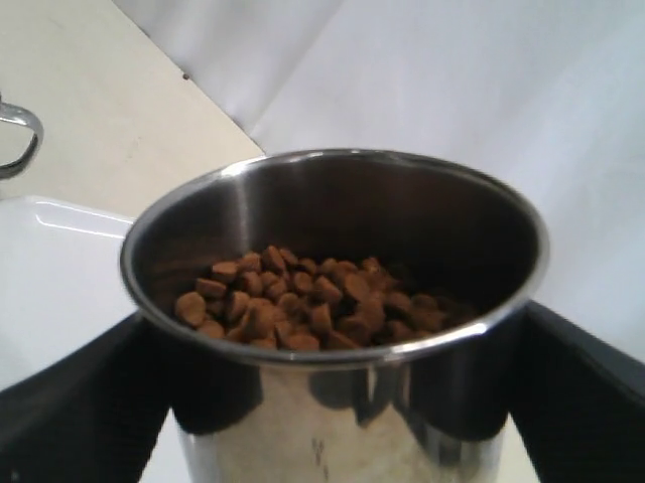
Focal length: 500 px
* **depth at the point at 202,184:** 134 millimetres
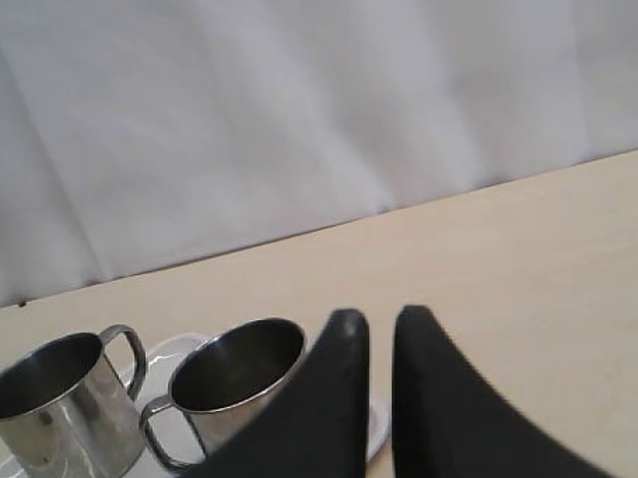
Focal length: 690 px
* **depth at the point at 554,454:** 71 millimetres
